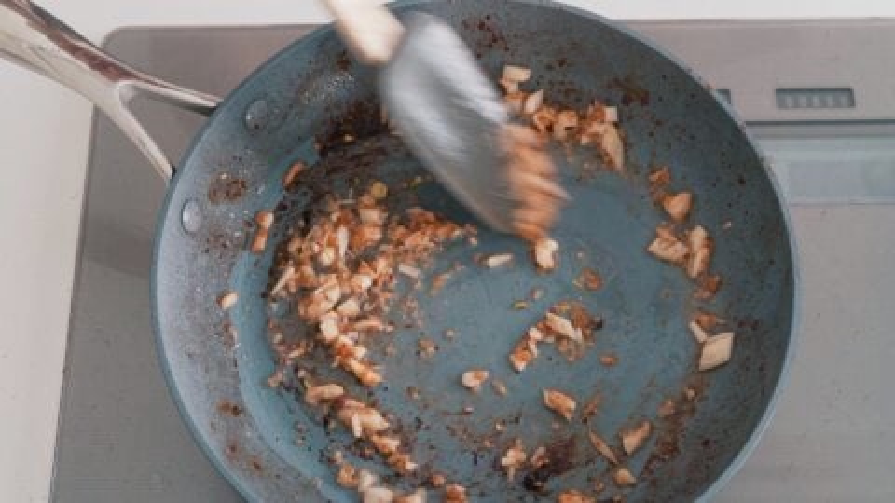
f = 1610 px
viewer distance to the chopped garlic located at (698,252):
0.674m
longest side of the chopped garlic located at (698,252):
0.022m
